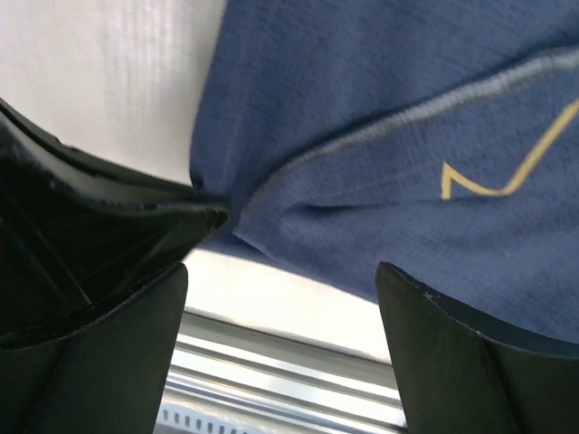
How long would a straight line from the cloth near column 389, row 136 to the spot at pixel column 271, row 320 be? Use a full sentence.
Going straight from the cloth near column 389, row 136 to the spot at pixel column 271, row 320 covers 15.0 centimeters.

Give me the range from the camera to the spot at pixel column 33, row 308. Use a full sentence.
The depth of the spot at pixel column 33, row 308 is 9.6 centimeters.

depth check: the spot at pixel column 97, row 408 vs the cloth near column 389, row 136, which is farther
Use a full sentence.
Between the spot at pixel column 97, row 408 and the cloth near column 389, row 136, the more distant from the lens is the cloth near column 389, row 136.

